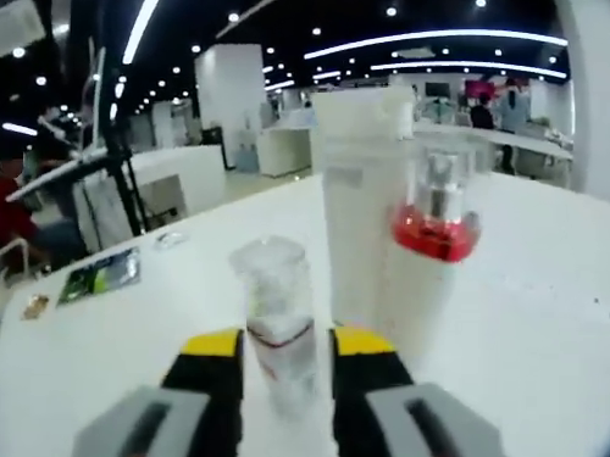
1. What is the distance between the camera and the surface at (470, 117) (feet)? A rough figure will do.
10 ft.
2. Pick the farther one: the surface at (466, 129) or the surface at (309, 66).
The surface at (309, 66).
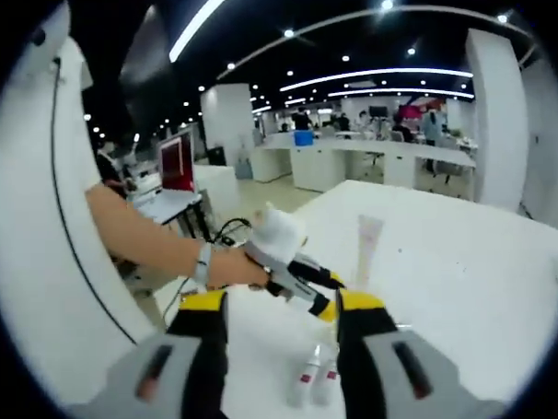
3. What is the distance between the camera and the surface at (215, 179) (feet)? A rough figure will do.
6 ft.
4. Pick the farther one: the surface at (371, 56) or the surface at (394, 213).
The surface at (371, 56).
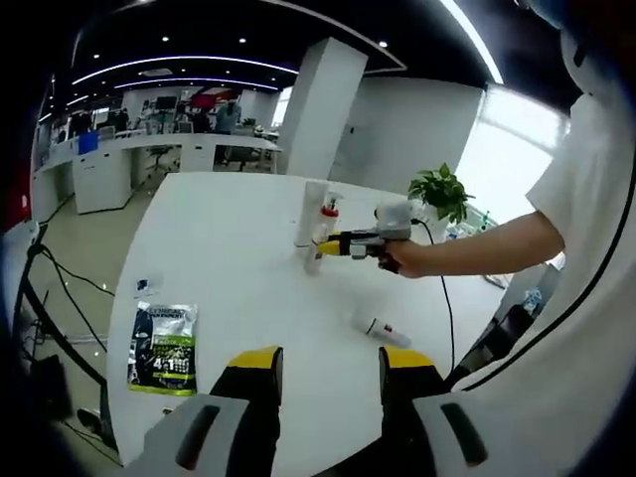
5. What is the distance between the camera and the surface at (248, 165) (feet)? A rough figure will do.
10 ft.
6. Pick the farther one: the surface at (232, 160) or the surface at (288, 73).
The surface at (288, 73).
